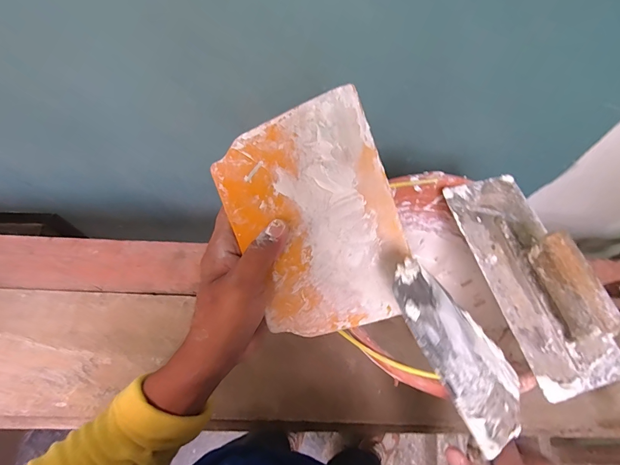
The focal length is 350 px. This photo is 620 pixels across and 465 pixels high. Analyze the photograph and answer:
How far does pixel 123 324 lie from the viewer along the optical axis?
0.534m

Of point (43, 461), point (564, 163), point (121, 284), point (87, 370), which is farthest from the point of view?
point (564, 163)

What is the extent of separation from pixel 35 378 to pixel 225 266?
429mm

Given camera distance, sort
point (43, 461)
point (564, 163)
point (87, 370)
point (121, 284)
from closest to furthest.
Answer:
point (43, 461) → point (87, 370) → point (121, 284) → point (564, 163)

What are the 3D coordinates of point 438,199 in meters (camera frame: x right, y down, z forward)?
(0.184, -0.047, 0.490)

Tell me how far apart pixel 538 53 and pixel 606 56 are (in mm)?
90

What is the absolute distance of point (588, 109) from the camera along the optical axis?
1.712ft

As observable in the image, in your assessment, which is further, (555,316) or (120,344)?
(120,344)

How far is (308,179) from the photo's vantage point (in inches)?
11.88

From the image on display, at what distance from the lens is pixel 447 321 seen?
26.9 cm

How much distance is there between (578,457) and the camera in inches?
31.19

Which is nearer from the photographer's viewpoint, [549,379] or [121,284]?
[549,379]

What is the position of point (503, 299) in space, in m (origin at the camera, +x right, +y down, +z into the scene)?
(0.218, 0.076, 0.386)

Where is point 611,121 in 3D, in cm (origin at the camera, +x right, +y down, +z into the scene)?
(46.6, -17.1, 52.9)

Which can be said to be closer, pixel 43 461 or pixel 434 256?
pixel 43 461

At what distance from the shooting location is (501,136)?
0.605 metres

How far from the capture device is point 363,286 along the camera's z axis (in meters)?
0.313

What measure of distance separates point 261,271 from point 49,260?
0.491m

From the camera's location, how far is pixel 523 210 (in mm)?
445

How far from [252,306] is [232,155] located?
0.123 m

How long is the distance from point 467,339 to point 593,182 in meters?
0.662

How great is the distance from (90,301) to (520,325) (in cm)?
60.1

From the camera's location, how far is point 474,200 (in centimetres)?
45.0
